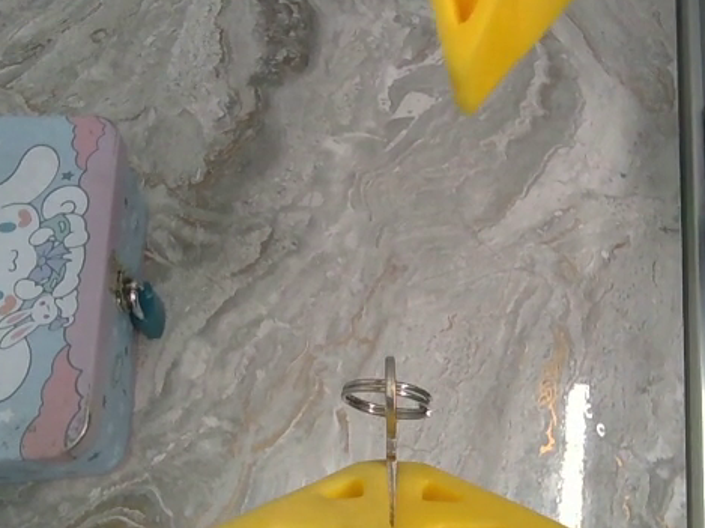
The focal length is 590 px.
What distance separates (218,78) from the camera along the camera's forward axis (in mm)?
416

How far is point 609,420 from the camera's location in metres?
0.333

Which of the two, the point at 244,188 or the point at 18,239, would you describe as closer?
the point at 18,239

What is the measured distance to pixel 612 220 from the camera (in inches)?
15.52

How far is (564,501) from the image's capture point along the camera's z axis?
0.311 meters

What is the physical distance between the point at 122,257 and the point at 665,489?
31.7 centimetres

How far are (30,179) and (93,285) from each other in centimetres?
6.5

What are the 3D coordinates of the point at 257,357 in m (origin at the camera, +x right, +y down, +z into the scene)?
(-0.053, 0.053, 0.336)

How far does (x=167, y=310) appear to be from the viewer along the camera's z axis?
1.120 feet

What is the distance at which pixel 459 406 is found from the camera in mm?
330

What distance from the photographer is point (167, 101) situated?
40.7 cm

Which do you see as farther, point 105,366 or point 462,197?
point 462,197

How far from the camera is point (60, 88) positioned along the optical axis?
1.339 feet

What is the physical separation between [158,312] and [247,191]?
0.325 feet

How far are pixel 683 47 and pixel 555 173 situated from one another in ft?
0.601

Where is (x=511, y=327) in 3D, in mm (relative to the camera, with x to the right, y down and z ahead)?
(97, 38, 354)

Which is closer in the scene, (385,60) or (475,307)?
(475,307)

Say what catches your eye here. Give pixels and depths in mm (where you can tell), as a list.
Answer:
- padlock (145, 310): 313 mm
- key (388, 403)
